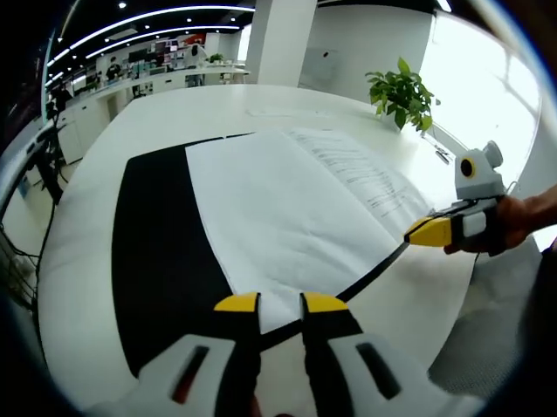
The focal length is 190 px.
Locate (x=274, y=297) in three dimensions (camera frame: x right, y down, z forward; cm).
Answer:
(-0.3, 7.1, 13.5)

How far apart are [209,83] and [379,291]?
5.068 metres

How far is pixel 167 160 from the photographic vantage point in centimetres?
24.4

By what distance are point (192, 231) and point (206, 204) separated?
0.125 ft

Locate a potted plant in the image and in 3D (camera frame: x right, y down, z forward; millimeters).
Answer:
[402, 95], at (568, -520, 579)

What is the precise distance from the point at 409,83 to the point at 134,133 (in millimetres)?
1070

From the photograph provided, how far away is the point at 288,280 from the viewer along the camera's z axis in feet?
0.481

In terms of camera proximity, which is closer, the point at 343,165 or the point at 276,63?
the point at 343,165

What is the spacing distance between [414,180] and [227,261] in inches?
16.84

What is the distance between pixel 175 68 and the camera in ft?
9.045

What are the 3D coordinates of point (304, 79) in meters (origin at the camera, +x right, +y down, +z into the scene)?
(0.493, -2.508, 2.926)

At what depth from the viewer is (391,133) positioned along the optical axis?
0.633 meters

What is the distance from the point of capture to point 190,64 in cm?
271.5

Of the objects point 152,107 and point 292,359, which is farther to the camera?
point 152,107

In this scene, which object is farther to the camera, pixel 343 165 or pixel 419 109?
pixel 419 109

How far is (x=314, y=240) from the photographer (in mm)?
178

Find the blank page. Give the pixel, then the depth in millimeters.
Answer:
(261,217), 190 millimeters

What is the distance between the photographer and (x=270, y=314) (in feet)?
0.406

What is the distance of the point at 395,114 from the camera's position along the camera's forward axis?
0.642 metres
